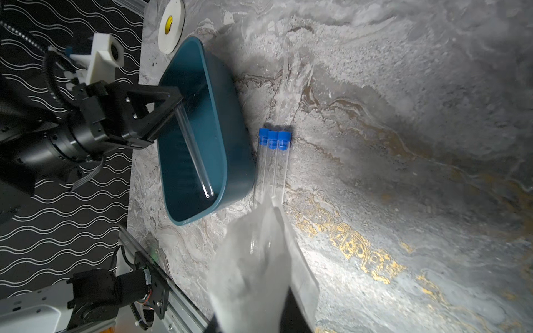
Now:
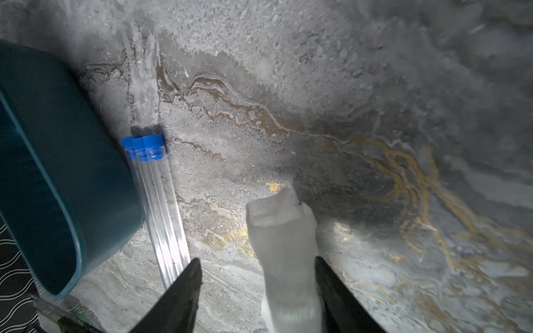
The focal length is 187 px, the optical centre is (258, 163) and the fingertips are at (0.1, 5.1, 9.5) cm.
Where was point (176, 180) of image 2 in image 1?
[289, 169]
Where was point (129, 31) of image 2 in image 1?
[291, 59]
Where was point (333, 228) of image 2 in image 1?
[439, 248]
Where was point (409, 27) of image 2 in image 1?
out of view
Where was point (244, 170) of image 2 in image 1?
[358, 176]
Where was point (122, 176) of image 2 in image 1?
[246, 155]
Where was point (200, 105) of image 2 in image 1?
[333, 119]
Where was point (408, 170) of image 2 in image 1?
out of view
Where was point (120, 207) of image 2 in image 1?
[235, 179]
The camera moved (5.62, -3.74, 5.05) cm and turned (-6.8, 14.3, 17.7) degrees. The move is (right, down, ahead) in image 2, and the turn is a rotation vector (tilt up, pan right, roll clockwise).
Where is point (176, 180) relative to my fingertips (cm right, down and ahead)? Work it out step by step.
Match in image 1: (289, 169)
Lens distortion: small
Corrected for the turn = (289, 169) rotated by (6.8, -14.3, -17.7) degrees = (240, 145)
Disparity in x = 240 - 176 = 64 px
Pixels from centre = 240 - 258 = -18 px
Depth = (focal length * move right - pixels from centre * move ahead) / disparity = (187 * 5.62 - (-18) * 5.05) / 64 = (1050.94 - (-90.9)) / 64 = 1141.84 / 64 = 17.8 cm
Right of the camera = (x - centre x) * depth / focal length = (176 - 258) * 17.8 / 187 = -7.8 cm
Down from the camera = (y - centre y) * depth / focal length = (180 - 163) * 17.8 / 187 = 1.6 cm
Offset = (right, down, depth) - fingertips = (-7.8, 1.6, 17.8) - (0.1, 5.1, 9.5) = (-7.9, -3.5, 8.3) cm
If I closed now, would that point be between the fingertips? no
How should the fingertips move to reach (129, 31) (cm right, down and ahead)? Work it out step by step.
Match in image 1: (291, 59)
Lens distortion: small
Corrected for the turn = (291, 59) rotated by (6.8, -14.3, -17.7) degrees = (206, 29)
Disparity in x = 206 - 129 = 77 px
Pixels from centre = 206 - 258 = -52 px
Depth = (focal length * move right - pixels from centre * move ahead) / disparity = (187 * 5.62 - (-52) * 5.05) / 77 = (1050.94 - (-262.6)) / 77 = 1313.54 / 77 = 17.1 cm
Right of the camera ~ -11.9 cm
Down from the camera ~ -11.4 cm
Offset = (right, down, depth) - fingertips = (-11.9, -11.4, 17.1) - (0.1, 5.1, 9.5) = (-12.0, -16.5, 7.6) cm
If I closed now, would that point be between the fingertips? no
